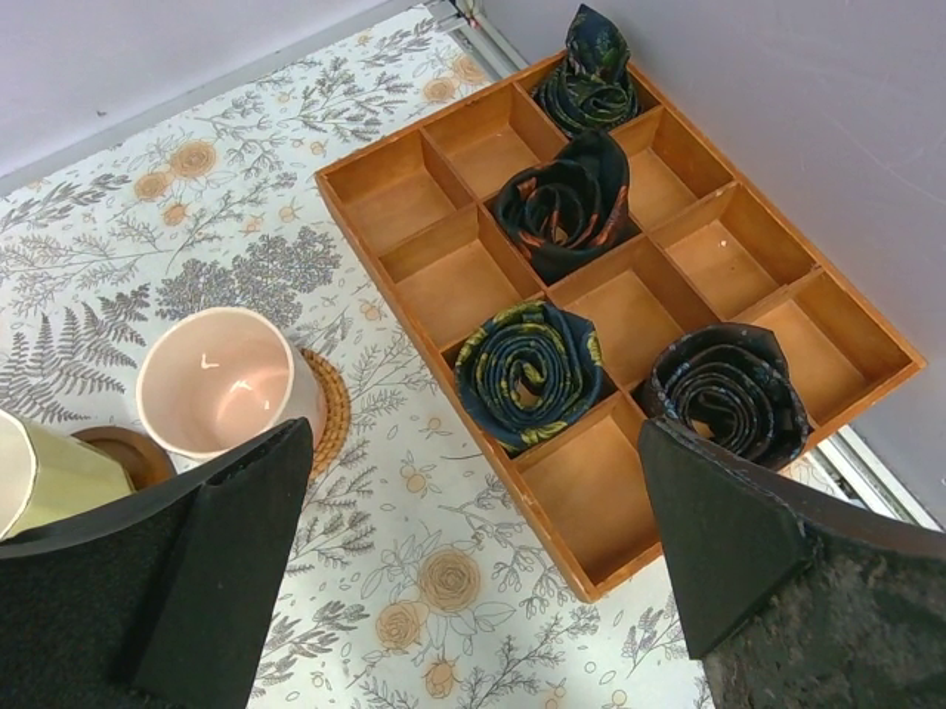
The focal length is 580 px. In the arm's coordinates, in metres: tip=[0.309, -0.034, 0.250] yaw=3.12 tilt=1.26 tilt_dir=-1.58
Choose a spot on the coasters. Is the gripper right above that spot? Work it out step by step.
Coasters: at (334, 411)
Spot straight below the gripper: (493, 532)
Gap right in the image ≈ -0.110 m
Gap up in the image ≈ 0.081 m
Image right, in the arm's axes = (cos(yaw), sin(yaw)) = (cos(3.12), sin(3.12)) = (-1.000, 0.022)
Image up, in the arm's axes = (-sin(yaw), cos(yaw)) = (-0.022, -1.000)
Move = gap right × image right + gap up × image up = -0.110 × (-1.000, 0.022) + 0.081 × (-0.022, -1.000) = (0.108, -0.083) m
Target = tip + move = (0.309, -0.034) + (0.108, -0.083) = (0.417, -0.117) m
Length of the move = √(0.108² + (-0.083)²) = 0.136 m
Lined up (within 0.02 m)? 0.136 ≥ 0.02, so no
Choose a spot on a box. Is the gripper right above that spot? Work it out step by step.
Box: at (444, 163)
Spot straight below the gripper: (493, 532)
Gap right in the image ≈ -0.034 m
Gap up in the image ≈ 0.258 m
Image right, in the arm's axes = (cos(yaw), sin(yaw)) = (cos(3.12), sin(3.12)) = (-1.000, 0.022)
Image up, in the arm's axes = (-sin(yaw), cos(yaw)) = (-0.022, -1.000)
Move = gap right × image right + gap up × image up = -0.034 × (-1.000, 0.022) + 0.258 × (-0.022, -1.000) = (0.028, -0.259) m
Target = tip + move = (0.309, -0.034) + (0.028, -0.259) = (0.337, -0.293) m
Length of the move = √(0.028² + (-0.259)²) = 0.261 m
Lined up (within 0.02 m)? 0.261 ≥ 0.02, so no
